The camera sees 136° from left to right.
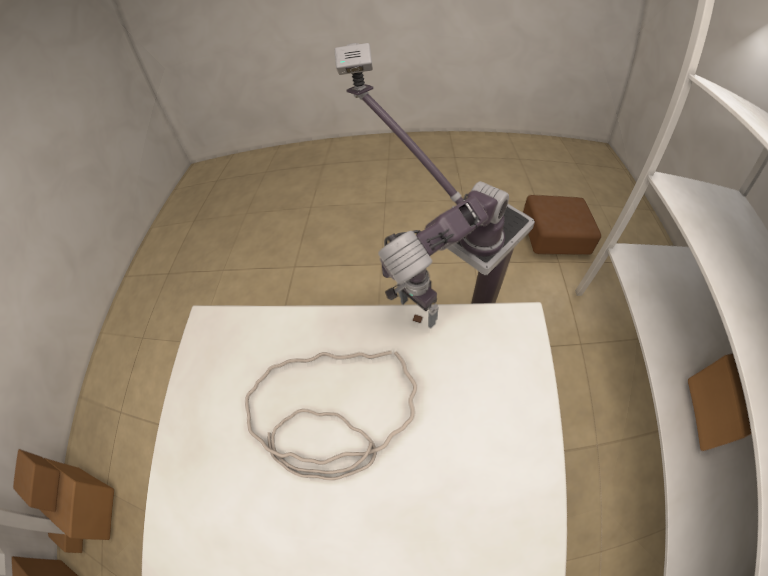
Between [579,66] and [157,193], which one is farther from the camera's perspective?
[157,193]

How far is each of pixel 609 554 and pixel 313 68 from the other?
160.67 inches

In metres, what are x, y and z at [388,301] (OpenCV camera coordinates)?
(0.027, 0.081, 1.939)

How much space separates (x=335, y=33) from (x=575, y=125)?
2.515m

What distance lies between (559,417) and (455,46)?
111.66 inches

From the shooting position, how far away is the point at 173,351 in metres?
1.884

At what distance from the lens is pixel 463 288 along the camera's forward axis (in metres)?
1.934

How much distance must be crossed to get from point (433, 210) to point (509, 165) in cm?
93.3

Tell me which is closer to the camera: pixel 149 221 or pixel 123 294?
pixel 123 294

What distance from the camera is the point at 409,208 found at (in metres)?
2.367

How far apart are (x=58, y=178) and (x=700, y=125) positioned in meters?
4.922

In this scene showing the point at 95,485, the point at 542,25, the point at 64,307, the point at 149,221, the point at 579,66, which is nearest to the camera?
the point at 95,485

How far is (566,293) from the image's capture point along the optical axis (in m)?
1.830

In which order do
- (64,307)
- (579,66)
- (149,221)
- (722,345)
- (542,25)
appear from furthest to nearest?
(149,221) > (579,66) > (542,25) > (64,307) > (722,345)

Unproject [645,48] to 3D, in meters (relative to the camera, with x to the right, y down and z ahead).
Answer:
(2.364, -2.166, 1.658)

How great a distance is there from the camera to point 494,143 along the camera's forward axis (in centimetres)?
278.9

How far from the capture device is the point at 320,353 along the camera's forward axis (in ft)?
3.281

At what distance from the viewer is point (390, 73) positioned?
8.147 feet

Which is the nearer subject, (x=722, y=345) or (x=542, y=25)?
(x=722, y=345)

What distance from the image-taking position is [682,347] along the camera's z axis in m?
1.063

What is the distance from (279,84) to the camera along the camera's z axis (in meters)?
2.562

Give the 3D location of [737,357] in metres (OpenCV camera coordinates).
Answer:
(1.095, 0.215, 0.553)

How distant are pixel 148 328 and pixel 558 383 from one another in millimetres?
2797
